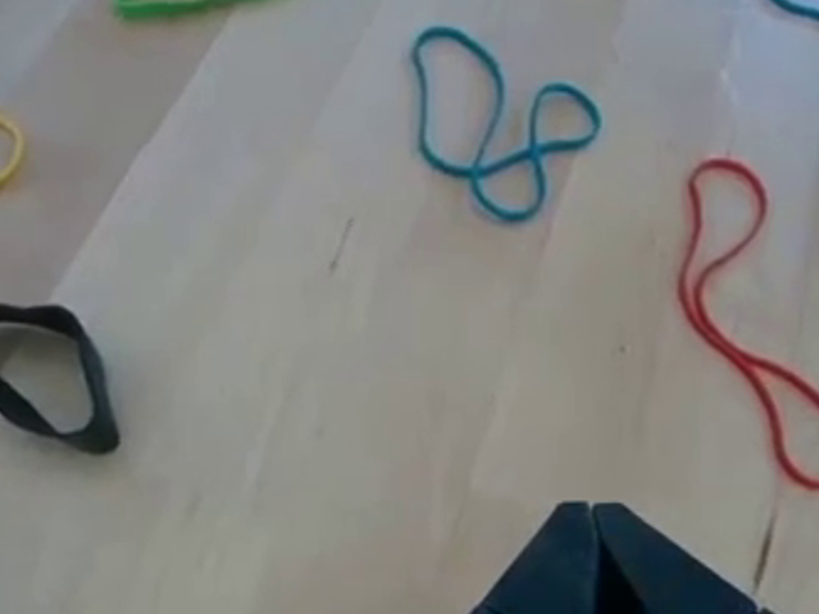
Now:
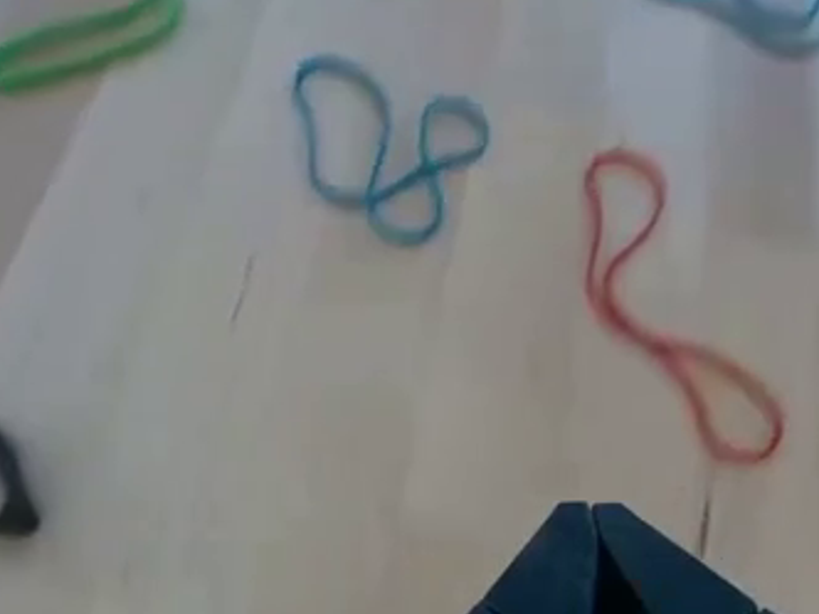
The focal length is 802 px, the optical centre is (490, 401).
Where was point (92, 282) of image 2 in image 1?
[195, 216]
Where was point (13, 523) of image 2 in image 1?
[95, 441]
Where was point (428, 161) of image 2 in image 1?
[535, 143]
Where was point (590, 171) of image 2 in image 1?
[695, 175]
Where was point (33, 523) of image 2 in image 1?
[113, 443]
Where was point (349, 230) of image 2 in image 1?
[450, 201]
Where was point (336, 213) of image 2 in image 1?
[440, 182]
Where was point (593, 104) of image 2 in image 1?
[706, 109]
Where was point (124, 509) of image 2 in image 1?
[200, 442]
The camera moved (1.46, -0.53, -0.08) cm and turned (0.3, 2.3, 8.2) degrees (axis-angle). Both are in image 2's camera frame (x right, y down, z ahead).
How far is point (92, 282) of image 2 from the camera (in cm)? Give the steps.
In image 1: (195, 216)
Lens distortion: small
Without the rotation = (195, 216) rotated by (-0.3, -2.3, -8.2) degrees = (135, 264)
Shift in x = 135 - 92 = 43 px
Pixels from centre = 135 - 490 = -355 px
Depth = (focal length × move right - pixels from centre × move ahead) / shift = (802 × 1.46 - (-355) × (-0.08)) / 43 = (1170.92 - 28.4) / 43 = 1142.52 / 43 = 26.6 cm
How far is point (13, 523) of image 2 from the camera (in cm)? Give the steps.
In image 1: (95, 441)
Lens distortion: small
Without the rotation = (95, 441) rotated by (-0.3, -2.3, -8.2) degrees = (64, 506)
Shift in x = 64 - 13 = 51 px
Pixels from centre = 64 - 490 = -426 px
Depth = (focal length × move right - pixels from centre × move ahead) / shift = (802 × 1.46 - (-426) × (-0.08)) / 51 = (1170.92 - 34.08) / 51 = 1136.84 / 51 = 22.3 cm
